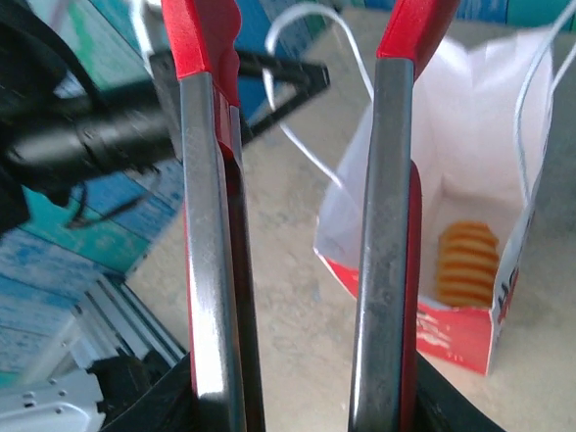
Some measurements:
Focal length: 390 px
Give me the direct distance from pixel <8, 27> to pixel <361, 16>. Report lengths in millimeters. roughly 708 mm
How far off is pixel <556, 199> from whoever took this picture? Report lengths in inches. roughly 17.8 in
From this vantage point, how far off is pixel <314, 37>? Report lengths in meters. roughly 0.863 m
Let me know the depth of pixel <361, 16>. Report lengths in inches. roughly 30.2 in
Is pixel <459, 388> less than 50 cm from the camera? yep
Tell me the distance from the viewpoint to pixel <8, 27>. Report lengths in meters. roughly 0.197 m
